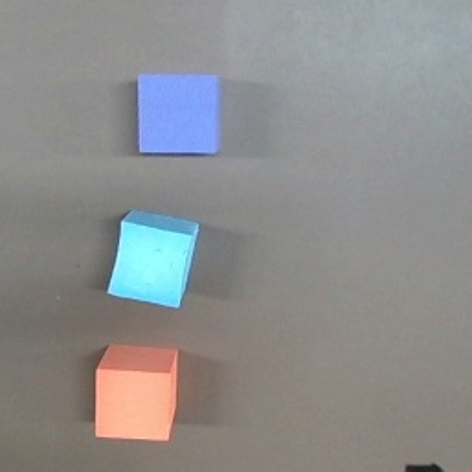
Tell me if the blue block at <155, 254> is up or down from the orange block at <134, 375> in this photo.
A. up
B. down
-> A. up
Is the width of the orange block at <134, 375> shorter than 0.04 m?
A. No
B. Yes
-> A. No
